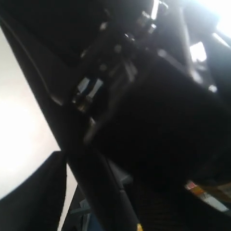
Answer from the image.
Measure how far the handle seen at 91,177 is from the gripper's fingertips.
I estimate 1.5 centimeters.

